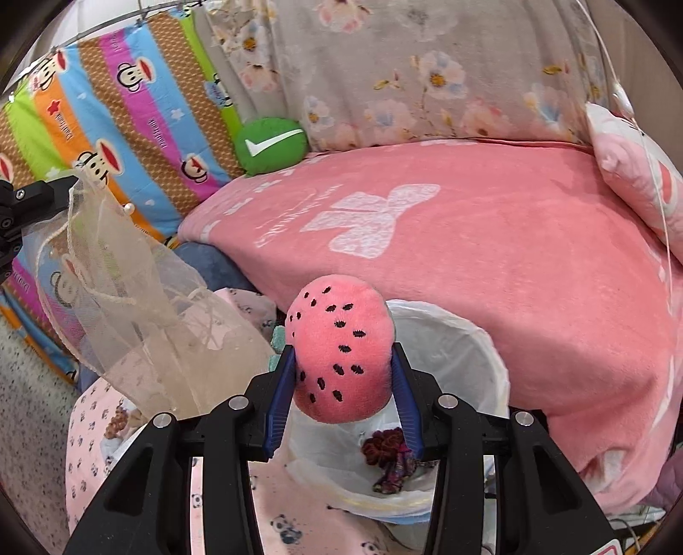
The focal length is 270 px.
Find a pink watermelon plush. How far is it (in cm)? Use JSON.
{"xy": [340, 330], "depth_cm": 11.3}
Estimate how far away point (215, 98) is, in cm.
90.9
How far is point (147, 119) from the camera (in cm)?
68.7
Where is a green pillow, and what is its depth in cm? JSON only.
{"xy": [269, 145], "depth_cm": 107.8}
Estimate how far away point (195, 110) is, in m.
0.857
